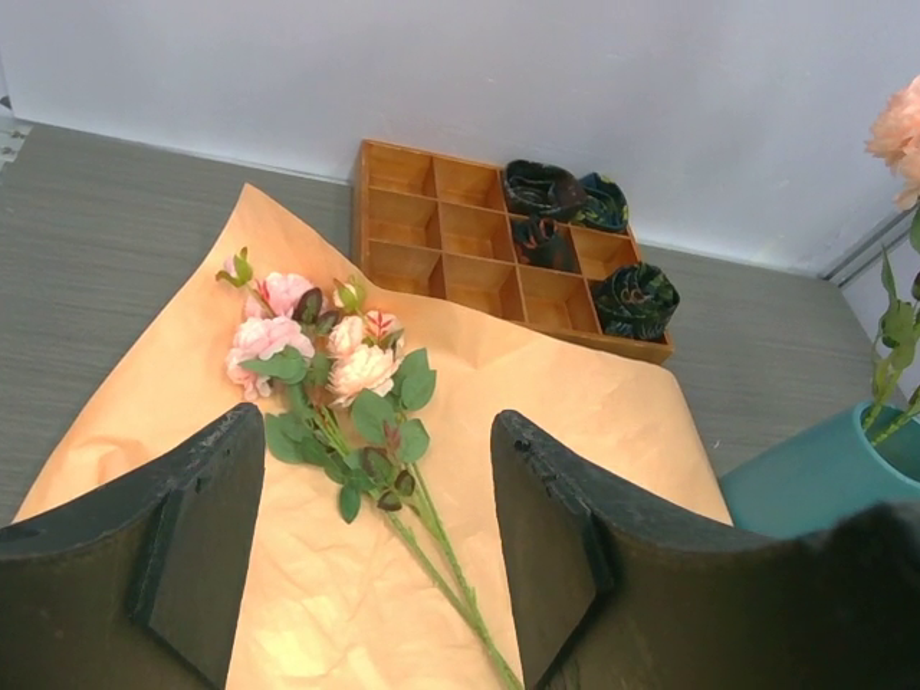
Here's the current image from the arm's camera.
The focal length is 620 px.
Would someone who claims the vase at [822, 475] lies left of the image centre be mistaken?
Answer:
yes
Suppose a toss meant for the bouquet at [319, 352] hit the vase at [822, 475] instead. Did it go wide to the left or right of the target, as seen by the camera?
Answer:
right
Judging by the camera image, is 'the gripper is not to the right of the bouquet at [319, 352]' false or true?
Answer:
false
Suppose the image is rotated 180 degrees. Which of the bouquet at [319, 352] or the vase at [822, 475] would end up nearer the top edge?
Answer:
the vase
